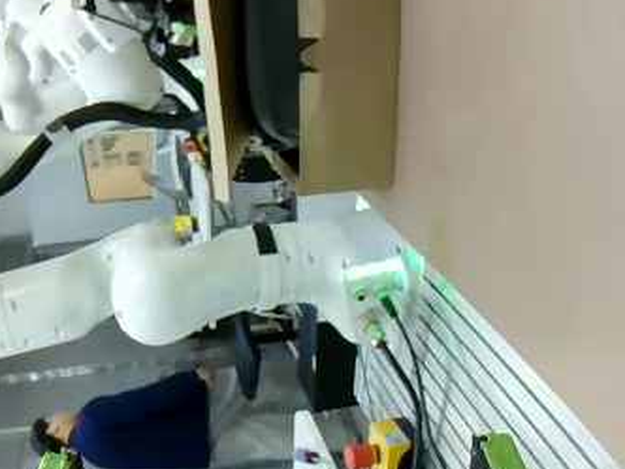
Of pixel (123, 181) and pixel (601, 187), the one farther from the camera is pixel (123, 181).
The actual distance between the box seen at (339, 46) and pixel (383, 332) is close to 47.1cm.
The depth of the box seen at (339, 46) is 52.8cm.
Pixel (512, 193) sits 41.6cm from the camera.
